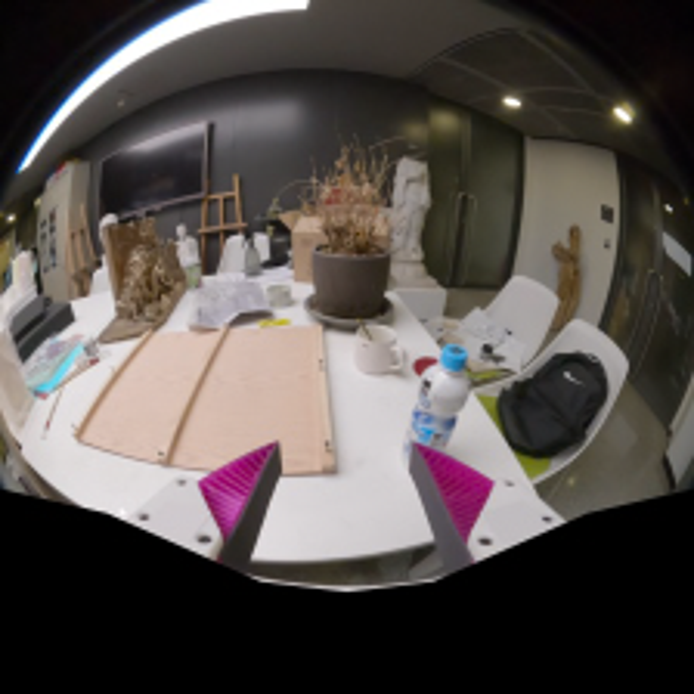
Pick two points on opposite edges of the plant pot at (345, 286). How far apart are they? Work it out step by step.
True size ≈ 19.5 cm
Edges: (313, 279), (384, 289)
Size in pixels = √((384 - 313)² + (289 - 279)²) = 72 px
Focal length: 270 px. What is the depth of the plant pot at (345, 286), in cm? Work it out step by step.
Distance = focal length · true size / size in pixels = 270 · 19.5 / 72 = 73.1 cm
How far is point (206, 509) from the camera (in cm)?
7.3
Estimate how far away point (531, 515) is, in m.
0.063
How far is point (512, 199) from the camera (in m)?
2.959
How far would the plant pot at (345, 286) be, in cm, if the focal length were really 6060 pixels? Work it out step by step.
Distance = focal length · true size / size in pixels = 6060 · 19.5 / 72 = 1641.2 cm
